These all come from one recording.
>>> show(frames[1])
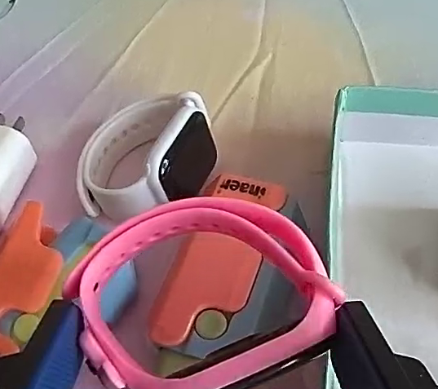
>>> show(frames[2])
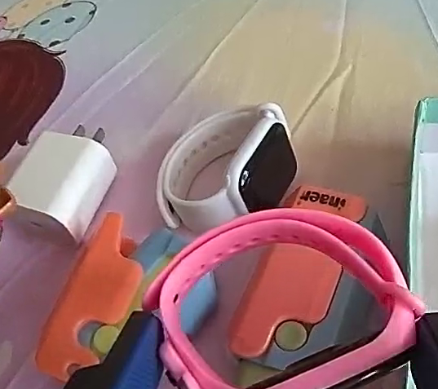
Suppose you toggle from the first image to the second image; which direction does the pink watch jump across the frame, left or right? right
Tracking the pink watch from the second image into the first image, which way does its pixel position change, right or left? left
